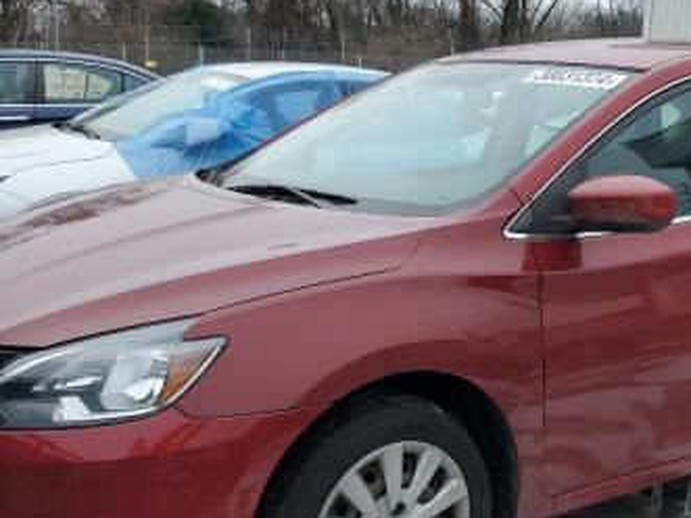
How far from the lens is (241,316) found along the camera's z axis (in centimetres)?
260

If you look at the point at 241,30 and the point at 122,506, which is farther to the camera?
the point at 241,30

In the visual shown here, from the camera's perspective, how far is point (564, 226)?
9.95 ft

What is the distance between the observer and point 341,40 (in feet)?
136

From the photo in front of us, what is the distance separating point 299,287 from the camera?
8.82 feet

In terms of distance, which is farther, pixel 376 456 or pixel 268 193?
pixel 268 193

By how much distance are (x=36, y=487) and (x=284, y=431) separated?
21.8 inches

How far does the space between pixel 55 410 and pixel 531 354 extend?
1.22m

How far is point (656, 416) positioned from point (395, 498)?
92 centimetres

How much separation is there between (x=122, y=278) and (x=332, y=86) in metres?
4.71

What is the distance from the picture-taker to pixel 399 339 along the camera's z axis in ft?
8.95

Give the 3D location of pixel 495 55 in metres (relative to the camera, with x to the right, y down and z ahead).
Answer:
(0.55, -0.74, 4.06)

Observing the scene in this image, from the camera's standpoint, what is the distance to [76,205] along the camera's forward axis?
12.1 ft

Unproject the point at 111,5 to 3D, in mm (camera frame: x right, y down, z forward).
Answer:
(-8057, -8780, 40382)

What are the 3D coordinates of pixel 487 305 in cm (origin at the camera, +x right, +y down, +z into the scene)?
(37, 12, 290)

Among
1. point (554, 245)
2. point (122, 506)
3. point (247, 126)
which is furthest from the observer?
point (247, 126)

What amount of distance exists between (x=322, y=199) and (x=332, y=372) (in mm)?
835

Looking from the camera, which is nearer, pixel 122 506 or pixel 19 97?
pixel 122 506

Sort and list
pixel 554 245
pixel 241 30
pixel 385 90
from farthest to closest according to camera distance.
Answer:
pixel 241 30 > pixel 385 90 > pixel 554 245

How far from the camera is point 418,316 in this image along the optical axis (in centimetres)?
278

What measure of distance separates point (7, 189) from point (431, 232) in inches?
146

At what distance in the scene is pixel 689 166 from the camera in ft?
11.3

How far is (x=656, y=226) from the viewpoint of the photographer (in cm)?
299
